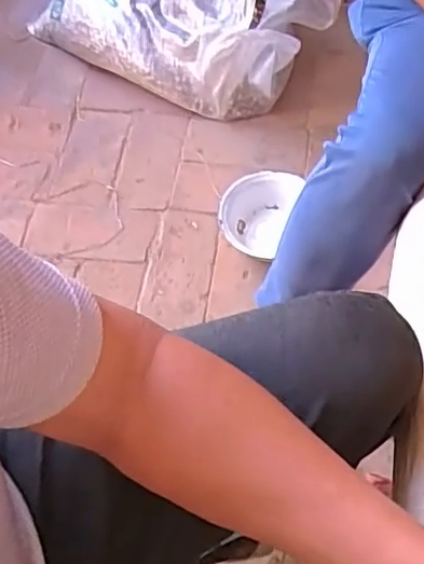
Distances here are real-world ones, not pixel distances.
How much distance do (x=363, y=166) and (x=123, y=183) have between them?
2.076 feet

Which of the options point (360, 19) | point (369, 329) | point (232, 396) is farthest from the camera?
point (360, 19)

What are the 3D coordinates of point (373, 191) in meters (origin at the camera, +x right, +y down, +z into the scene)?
(0.161, -0.090, 0.584)

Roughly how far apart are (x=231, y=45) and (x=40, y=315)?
2.644ft

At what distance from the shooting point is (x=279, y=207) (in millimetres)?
1065

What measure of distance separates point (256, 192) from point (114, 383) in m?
0.745

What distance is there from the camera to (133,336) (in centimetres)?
37.2

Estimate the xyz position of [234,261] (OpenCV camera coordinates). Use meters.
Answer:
(0.041, -0.035, 1.035)

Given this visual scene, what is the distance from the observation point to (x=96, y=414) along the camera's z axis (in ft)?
1.222

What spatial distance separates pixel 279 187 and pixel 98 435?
0.740m

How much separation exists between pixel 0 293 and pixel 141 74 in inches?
37.03

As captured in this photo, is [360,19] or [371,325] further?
[360,19]

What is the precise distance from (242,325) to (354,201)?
0.223 metres

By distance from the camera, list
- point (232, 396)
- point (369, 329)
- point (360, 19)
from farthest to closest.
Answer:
point (360, 19), point (369, 329), point (232, 396)

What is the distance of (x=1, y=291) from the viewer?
0.296 m

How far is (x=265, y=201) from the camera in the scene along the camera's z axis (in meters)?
1.068

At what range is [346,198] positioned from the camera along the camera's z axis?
60.6 cm

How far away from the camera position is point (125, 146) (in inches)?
46.12

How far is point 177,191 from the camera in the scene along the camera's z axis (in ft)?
3.661

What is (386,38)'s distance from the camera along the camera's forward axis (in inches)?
26.48

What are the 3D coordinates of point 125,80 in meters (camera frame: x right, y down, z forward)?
(-0.166, -0.397, 1.218)

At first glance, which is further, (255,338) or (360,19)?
(360,19)
